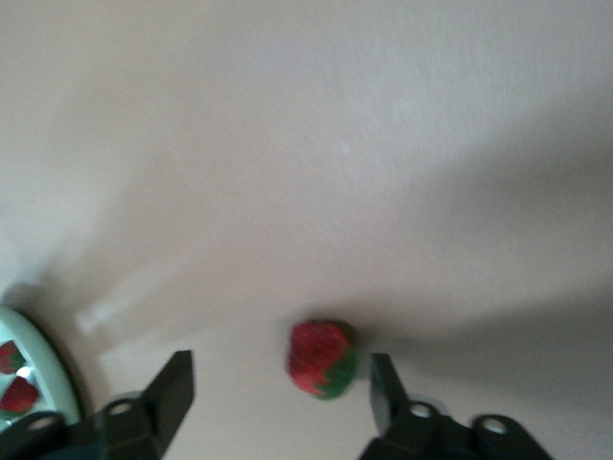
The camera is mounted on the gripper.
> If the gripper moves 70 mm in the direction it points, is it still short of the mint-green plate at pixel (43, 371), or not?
yes
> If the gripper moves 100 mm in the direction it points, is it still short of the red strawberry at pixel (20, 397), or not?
yes
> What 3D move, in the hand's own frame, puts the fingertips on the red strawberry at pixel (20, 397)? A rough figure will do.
left 24 cm, down 10 cm, forward 15 cm
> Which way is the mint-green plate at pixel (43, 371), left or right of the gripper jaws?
left
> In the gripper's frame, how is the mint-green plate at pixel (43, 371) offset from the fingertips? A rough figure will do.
left 21 cm, down 7 cm, forward 14 cm
